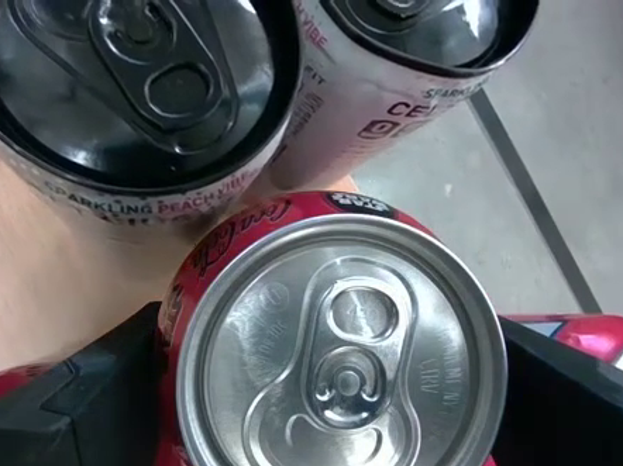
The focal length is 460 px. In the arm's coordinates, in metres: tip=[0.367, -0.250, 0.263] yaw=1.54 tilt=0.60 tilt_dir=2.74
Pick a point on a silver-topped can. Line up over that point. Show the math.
Silver-topped can: pixel (334, 380)
Spot straight below the gripper: (327, 327)
Gap right in the image ≈ -0.010 m
Gap up in the image ≈ -0.009 m
Image right, in the arm's axes = (cos(yaw), sin(yaw)) = (cos(1.54), sin(1.54)) = (0.031, 1.000)
Image up, in the arm's axes = (-sin(yaw), cos(yaw)) = (-1.000, 0.031)
Move = gap right × image right + gap up × image up = -0.010 × (0.031, 1.000) + (-0.009) × (-1.000, 0.031) = (0.009, -0.010) m
Goal = tip + move = (0.367, -0.250) + (0.009, -0.010) = (0.376, -0.260) m
Distance to move = √(0.009² + (-0.010)²) = 0.013 m
Lined up to begin with (within 0.02 m)? 0.013 < 0.02, so yes
